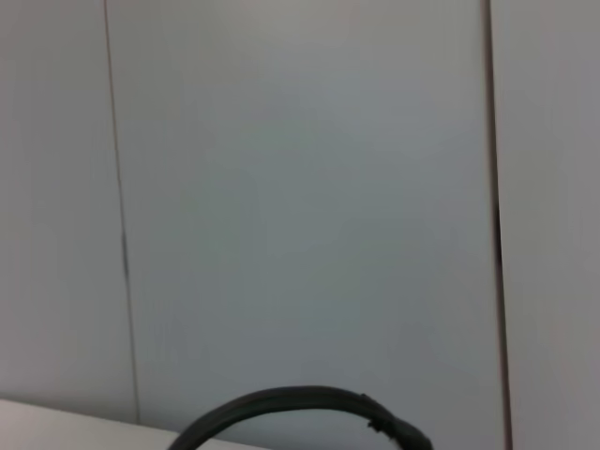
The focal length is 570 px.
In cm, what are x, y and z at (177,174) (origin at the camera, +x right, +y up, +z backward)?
(-13.2, 5.3, -58.2)

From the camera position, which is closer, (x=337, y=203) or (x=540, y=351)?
(x=540, y=351)

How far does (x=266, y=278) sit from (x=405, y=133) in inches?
7.44

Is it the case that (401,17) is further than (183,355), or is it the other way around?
(183,355)

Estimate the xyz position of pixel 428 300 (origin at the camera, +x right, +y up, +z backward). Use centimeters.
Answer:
(10.0, -6.0, -46.3)

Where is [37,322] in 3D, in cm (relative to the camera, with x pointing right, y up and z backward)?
(-32.4, -11.6, -69.3)

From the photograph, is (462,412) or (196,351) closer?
(462,412)

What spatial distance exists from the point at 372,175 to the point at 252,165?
0.123m

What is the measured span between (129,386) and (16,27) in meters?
0.436

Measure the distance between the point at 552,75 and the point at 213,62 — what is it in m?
0.306

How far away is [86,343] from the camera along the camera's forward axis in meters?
0.662

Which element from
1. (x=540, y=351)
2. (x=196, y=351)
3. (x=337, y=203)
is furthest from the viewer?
(x=196, y=351)

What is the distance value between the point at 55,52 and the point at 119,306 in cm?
29.4

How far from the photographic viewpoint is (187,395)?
600 mm

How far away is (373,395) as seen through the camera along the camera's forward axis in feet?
1.620

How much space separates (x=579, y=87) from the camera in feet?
1.299

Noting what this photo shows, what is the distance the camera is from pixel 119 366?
0.642 m

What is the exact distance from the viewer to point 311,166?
506 millimetres

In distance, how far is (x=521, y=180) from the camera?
42.1 centimetres

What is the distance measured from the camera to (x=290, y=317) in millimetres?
529

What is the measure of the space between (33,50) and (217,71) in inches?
10.22

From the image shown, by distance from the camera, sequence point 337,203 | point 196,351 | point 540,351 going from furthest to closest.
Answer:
point 196,351 → point 337,203 → point 540,351

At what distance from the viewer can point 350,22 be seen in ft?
1.570
